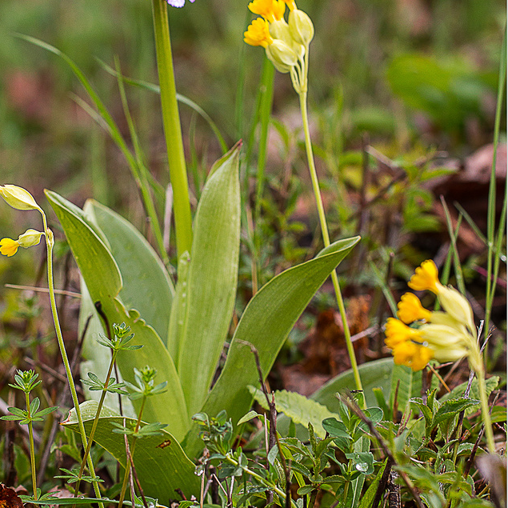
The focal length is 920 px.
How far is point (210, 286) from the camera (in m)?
0.36
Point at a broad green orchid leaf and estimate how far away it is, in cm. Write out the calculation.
Location: (212, 278)
Edges: (194, 412), (235, 145)
Size in the image = √((235 - 194)² + (412 - 145)²) = 270 px
Actual size ≈ 10.5 cm
Depth = focal length × actual size / size in the image = 920 × 10.5 / 270 = 35.8 cm
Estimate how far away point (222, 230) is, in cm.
35.5
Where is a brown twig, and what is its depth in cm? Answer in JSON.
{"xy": [390, 456], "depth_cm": 28.8}
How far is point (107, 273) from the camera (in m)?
0.34
